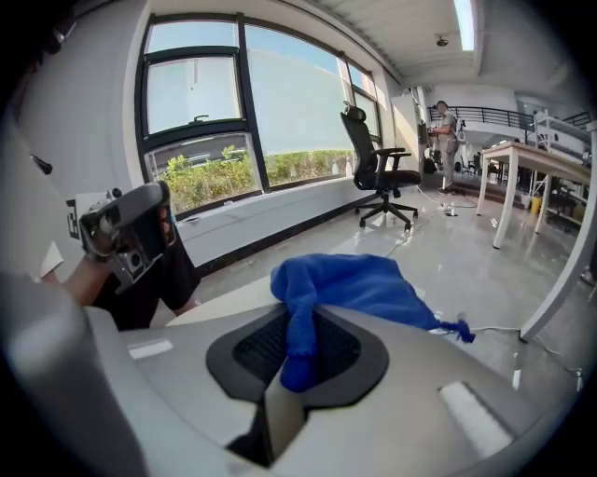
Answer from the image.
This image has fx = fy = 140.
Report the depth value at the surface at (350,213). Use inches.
60.8 inches
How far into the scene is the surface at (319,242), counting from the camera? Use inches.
42.2 inches
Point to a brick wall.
I'd need a view that shows the brick wall, and this one doesn't.
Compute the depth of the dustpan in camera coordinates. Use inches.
This photo doesn't show any dustpan.
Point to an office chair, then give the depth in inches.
(382,177), 36.1 inches
